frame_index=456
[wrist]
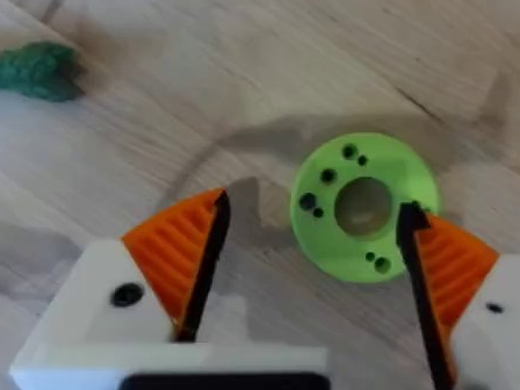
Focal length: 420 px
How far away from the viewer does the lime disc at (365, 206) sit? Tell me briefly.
Around 10.1 inches.
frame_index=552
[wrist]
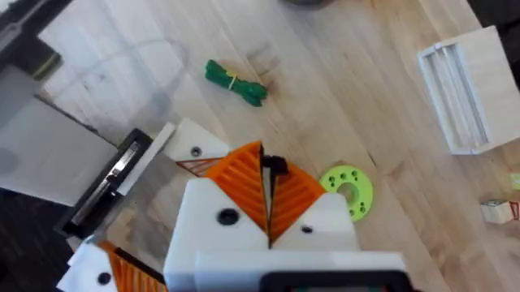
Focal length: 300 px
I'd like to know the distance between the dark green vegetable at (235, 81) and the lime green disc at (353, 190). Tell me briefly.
Around 9.8 inches.
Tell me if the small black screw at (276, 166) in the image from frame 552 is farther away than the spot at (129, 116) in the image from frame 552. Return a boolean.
false
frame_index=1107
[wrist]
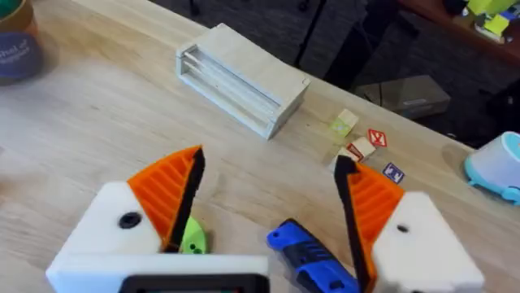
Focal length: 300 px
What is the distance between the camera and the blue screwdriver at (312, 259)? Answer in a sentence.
It's 13.2 inches away.
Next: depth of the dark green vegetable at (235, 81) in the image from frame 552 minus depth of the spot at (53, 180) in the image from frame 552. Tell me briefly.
Something like 9.2 inches.
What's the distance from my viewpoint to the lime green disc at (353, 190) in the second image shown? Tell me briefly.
Close to 18.6 inches.
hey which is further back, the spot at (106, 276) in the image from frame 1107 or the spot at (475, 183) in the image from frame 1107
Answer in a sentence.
It's the spot at (475, 183) in the image from frame 1107.
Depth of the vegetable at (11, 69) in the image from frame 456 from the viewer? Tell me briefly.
Approximately 9.6 inches.
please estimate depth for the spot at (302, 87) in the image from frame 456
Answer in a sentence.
That's 10.1 inches.
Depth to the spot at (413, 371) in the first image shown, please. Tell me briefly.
Maybe 10.6 inches.
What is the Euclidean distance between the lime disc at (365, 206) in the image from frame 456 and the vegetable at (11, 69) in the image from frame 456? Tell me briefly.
Around 8.3 inches, point to point.
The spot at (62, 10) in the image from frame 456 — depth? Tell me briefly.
Estimated at 10.5 inches.
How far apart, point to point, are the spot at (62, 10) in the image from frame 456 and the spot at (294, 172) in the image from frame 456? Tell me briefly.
About 6.7 inches.
